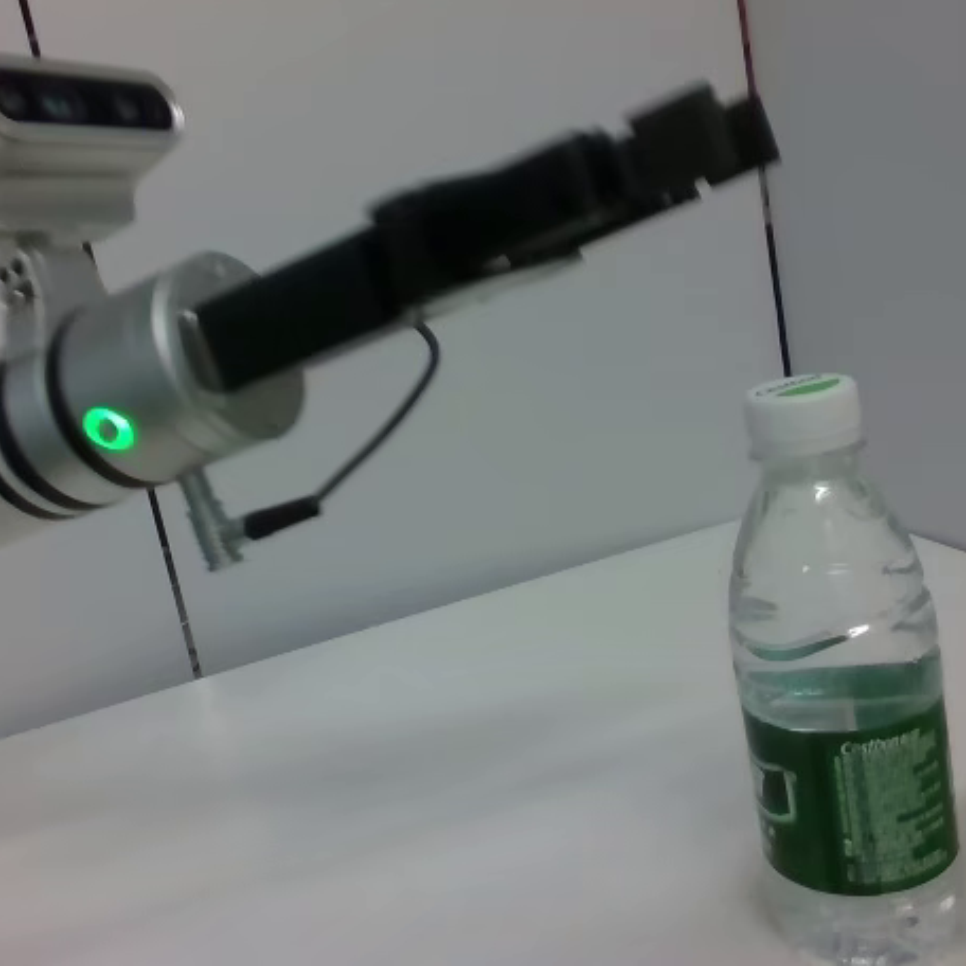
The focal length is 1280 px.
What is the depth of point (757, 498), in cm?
38.7
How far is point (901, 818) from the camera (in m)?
0.380
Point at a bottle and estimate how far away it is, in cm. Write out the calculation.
Pixel: (831, 604)
Endpoints: (738, 683), (938, 660)
Size in pixels = sqrt((938 - 738)^2 + (683 - 660)^2) = 201 px
Actual size: about 5.8 cm
Distance = focal length * actual size / size in pixels = 1280 * 5.8 / 201 = 36.9 cm
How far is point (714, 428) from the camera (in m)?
0.834
